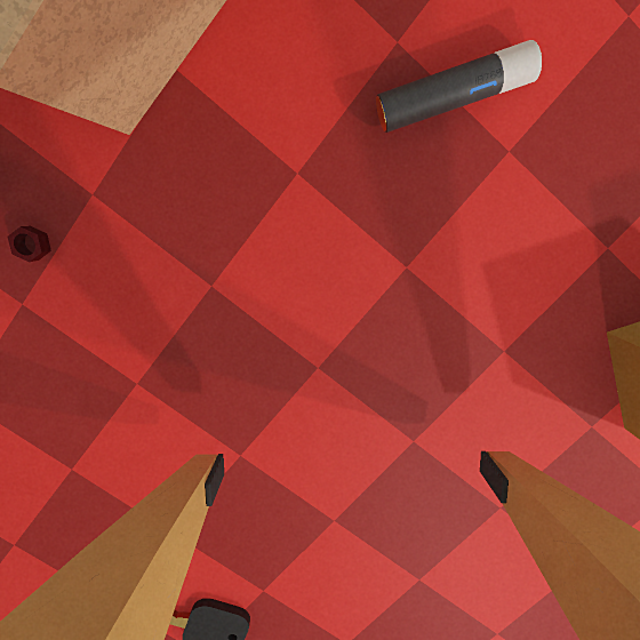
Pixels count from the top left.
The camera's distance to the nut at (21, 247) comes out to 5 in.
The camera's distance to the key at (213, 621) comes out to 7 in.
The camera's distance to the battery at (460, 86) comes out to 4 in.
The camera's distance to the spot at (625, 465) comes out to 6 in.
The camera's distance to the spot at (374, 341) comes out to 6 in.
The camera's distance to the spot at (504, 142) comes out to 5 in.
